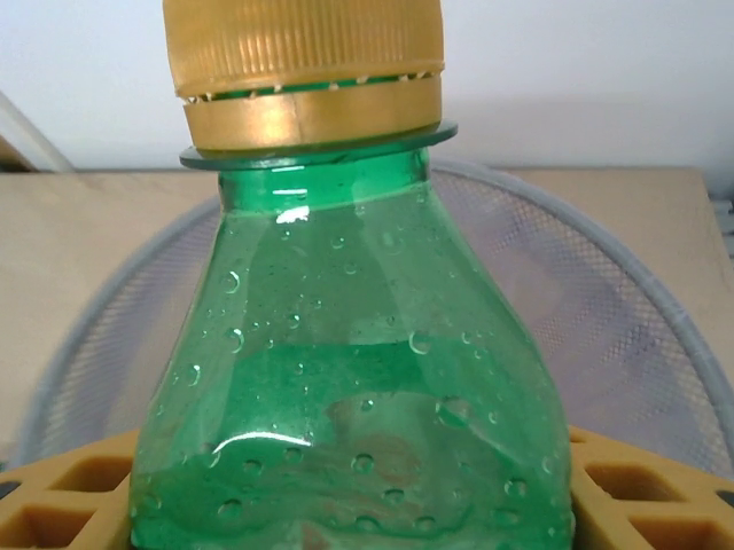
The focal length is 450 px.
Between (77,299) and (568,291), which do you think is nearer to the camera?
(568,291)

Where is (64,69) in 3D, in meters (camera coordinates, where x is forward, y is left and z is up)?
(0.514, 0.344, 0.233)

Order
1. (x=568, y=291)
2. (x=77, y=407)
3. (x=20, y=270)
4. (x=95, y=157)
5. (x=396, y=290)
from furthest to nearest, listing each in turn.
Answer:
(x=95, y=157)
(x=20, y=270)
(x=568, y=291)
(x=77, y=407)
(x=396, y=290)

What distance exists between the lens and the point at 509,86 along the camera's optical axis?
1.545ft

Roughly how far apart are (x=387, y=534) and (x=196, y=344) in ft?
0.11

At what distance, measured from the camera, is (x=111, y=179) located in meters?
0.62

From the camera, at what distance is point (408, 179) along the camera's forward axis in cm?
6.7

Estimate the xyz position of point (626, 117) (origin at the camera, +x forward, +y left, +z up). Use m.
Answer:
(0.489, -0.287, 0.169)

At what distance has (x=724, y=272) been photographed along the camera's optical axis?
47.2cm

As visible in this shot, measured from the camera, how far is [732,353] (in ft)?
1.41

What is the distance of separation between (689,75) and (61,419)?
1.861 ft

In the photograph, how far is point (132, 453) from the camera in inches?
2.78

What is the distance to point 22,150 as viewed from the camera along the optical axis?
64.3 centimetres

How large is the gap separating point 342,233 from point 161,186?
620 millimetres

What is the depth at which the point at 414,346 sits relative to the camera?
0.06 meters

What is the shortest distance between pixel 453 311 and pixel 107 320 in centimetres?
18.9

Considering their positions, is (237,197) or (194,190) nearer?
(237,197)

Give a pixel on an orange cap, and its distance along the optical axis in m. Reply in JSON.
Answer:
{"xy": [307, 69], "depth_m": 0.055}
